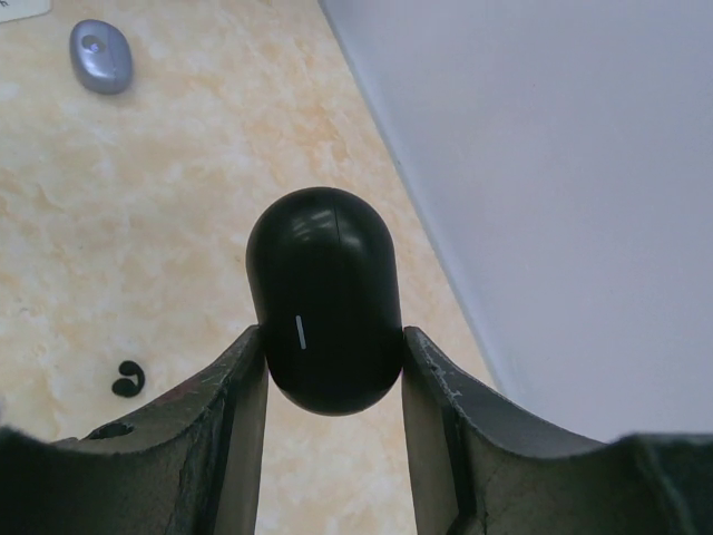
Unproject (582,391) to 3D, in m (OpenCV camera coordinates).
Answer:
(0.268, 0.148, 0.572)

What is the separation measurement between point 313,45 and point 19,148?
369 millimetres

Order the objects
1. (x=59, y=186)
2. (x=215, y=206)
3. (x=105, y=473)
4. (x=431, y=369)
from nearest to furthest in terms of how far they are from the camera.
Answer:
1. (x=105, y=473)
2. (x=431, y=369)
3. (x=59, y=186)
4. (x=215, y=206)

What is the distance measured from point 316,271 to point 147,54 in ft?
1.44

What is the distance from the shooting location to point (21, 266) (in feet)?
1.12

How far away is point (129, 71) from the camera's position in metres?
0.42

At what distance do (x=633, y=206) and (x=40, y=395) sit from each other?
537mm

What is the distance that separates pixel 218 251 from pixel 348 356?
33.9cm

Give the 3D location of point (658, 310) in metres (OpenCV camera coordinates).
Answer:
(0.308, 0.044, 0.490)

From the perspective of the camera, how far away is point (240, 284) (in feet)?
1.45

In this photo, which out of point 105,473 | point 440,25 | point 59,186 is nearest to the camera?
point 105,473

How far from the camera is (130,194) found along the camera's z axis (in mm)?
406

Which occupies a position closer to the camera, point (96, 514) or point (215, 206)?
point (96, 514)

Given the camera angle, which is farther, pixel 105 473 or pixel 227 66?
pixel 227 66

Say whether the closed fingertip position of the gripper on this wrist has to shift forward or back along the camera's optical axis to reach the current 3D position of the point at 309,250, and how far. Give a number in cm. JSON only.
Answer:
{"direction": "back", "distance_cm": 3.2}

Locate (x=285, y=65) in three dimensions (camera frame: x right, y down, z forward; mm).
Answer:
(-84, -238, 565)

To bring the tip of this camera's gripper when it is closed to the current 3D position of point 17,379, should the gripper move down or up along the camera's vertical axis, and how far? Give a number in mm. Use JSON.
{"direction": "down", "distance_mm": 54}

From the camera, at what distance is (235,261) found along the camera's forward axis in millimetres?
447

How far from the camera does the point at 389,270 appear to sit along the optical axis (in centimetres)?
12.6

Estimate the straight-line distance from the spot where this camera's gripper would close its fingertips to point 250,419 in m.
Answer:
0.05

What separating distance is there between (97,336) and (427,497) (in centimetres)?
32.7

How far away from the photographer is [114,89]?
16.20 inches

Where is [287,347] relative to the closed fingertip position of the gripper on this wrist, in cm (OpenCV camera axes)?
(-1.2, -0.1, -2.4)

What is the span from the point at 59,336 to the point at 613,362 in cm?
54.0

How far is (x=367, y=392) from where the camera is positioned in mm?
132

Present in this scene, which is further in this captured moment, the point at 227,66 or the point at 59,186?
the point at 227,66

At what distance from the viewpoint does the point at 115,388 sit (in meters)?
0.35
